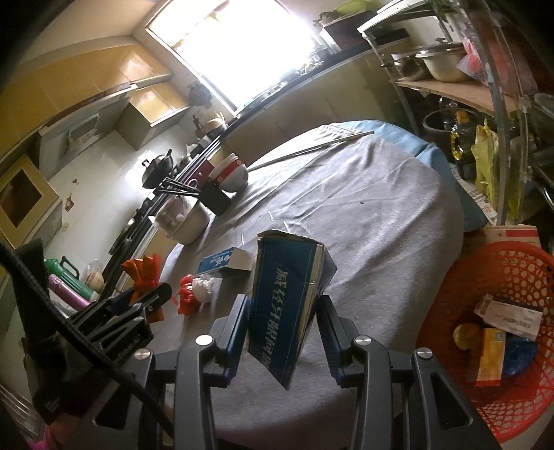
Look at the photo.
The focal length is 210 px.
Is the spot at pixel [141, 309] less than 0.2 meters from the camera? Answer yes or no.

Yes

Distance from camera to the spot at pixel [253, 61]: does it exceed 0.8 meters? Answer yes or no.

Yes

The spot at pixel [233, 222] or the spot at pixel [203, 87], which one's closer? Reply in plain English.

The spot at pixel [233, 222] sits closer.

